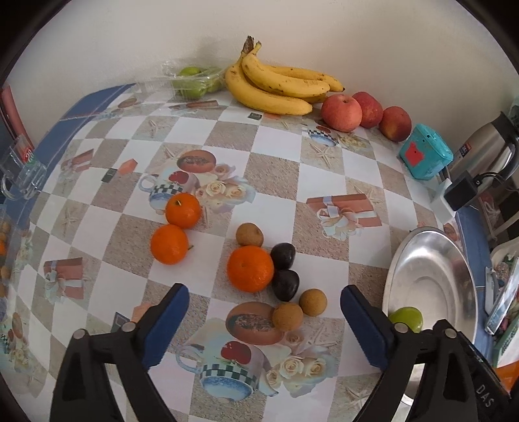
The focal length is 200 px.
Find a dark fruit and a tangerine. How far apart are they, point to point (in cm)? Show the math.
Dark fruit: pixel (285, 281), depth ~ 16.4 cm
Tangerine: pixel (249, 264), depth ~ 15.8 cm
Gap in the image plane ~ 3.4 cm
Depth gap = 16.4 - 15.8 = 0.6 cm
Total distance = sqrt(gap in the image plane**2 + depth gap**2) = sqrt(3.4**2 + 0.6**2) = 3.5 cm
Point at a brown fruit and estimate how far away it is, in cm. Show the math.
Position in the image: (249, 233)
Opposite edges: (236, 233), (263, 235)
Apparent size = sqrt((263 - 236)**2 + (235 - 233)**2) = 27 px
Actual size ~ 2.5 cm
Distance from the camera = focal length * actual size / apparent size = 200 * 2.5 / 27 = 18.5 cm
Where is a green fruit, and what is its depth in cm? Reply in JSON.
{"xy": [409, 315], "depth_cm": 14.8}
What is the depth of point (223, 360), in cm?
14.7
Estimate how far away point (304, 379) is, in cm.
14.6
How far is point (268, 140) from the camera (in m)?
0.269
